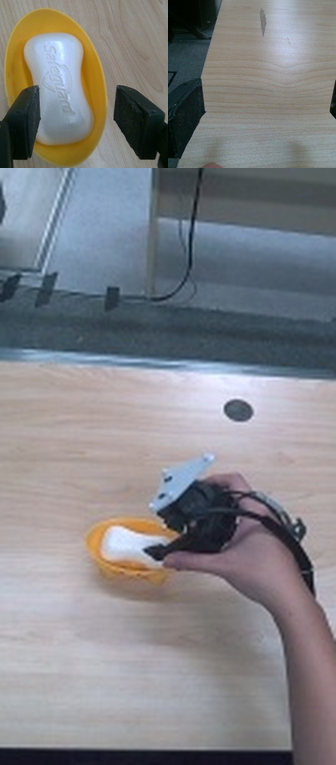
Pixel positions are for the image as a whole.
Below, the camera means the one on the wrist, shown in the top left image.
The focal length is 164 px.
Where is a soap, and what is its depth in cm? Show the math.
Position in the image: (60, 82)
Edges: (50, 33), (66, 143)
Apparent span = sqrt((66 - 50)^2 + (143 - 33)^2) = 111 px
Physical span: about 8.8 cm
Depth = focal length * physical span / apparent span = 164 * 8.8 / 111 = 13.0 cm
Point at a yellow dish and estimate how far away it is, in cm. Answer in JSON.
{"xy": [15, 67], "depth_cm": 14.0}
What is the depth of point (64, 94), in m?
0.12
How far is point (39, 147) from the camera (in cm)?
11.4
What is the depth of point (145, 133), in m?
0.07
